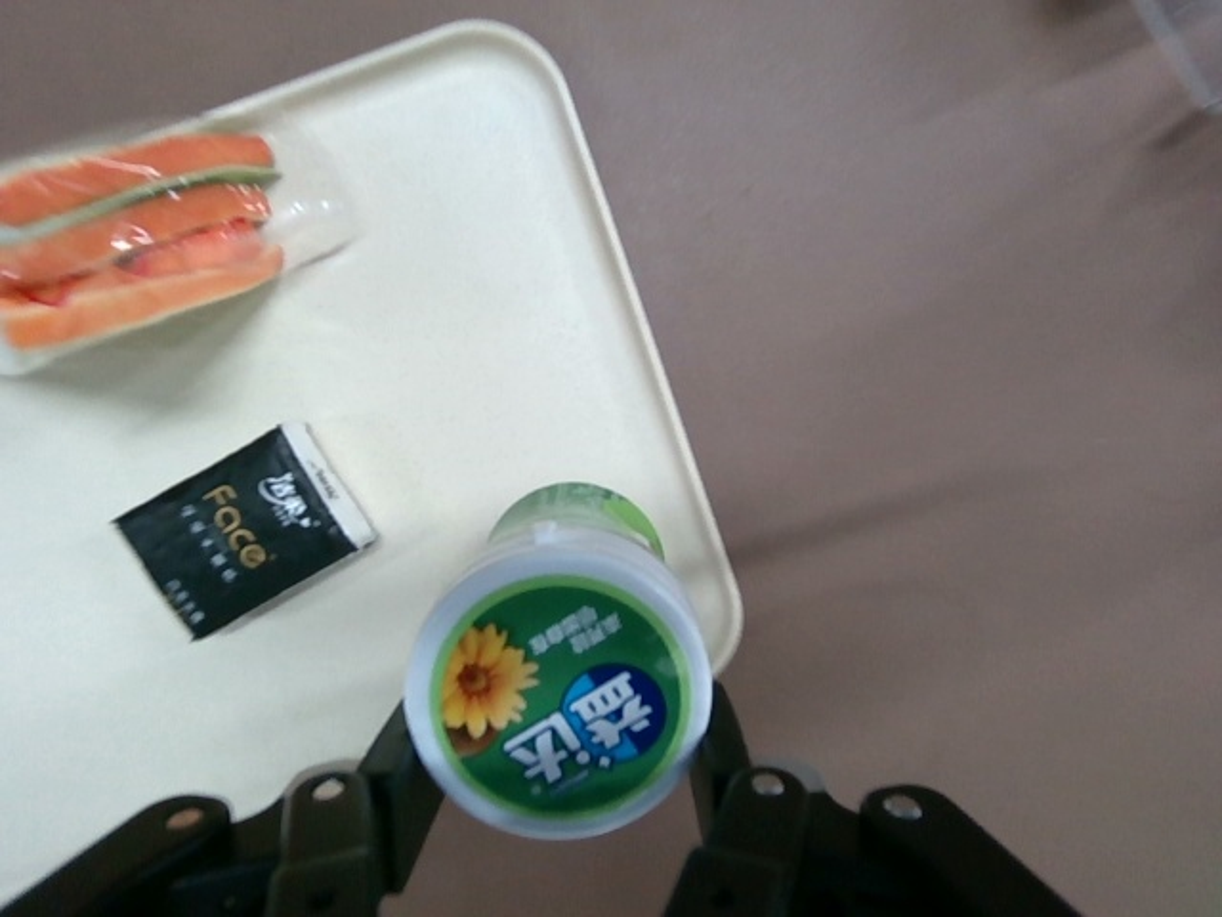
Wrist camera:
> How wide do my fingers need to spread to hold the green-and-yellow label?
A. 19 centimetres B. 9 centimetres C. 5 centimetres
C. 5 centimetres
> Quick one: depth of the green-and-yellow label?
A. 13 centimetres B. 4 centimetres C. 7 centimetres D. 2 centimetres
A. 13 centimetres
